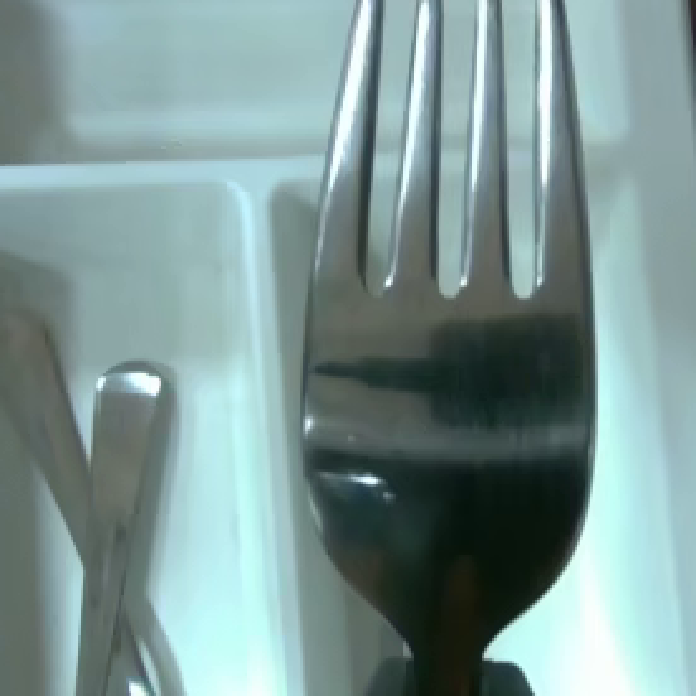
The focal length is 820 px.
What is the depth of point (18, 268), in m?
0.238
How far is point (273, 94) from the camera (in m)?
0.261
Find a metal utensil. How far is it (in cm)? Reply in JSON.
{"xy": [445, 379], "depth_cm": 9.0}
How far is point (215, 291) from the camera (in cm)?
25.1
